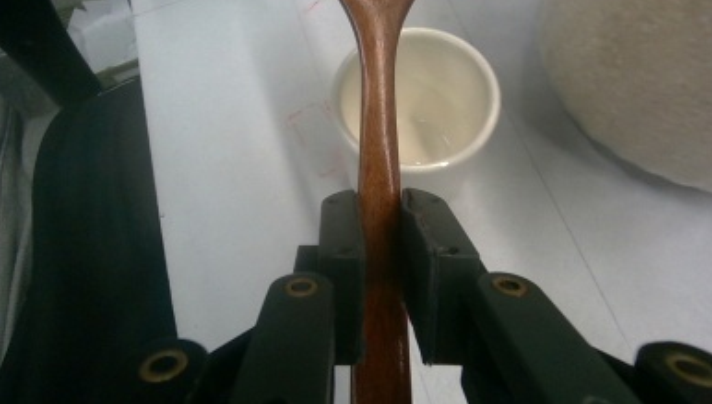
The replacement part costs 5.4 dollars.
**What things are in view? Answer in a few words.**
Wooden utensil, white cup, black gripper, pale rounded object, white table

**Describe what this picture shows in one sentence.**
A black gripper holds a brown wooden utensil upright in the view, with a white cup behind it on a white surface.

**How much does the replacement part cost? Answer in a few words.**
5.4 dollars

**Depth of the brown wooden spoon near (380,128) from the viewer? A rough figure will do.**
10 centimetres

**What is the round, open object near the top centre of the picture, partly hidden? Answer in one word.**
Cup

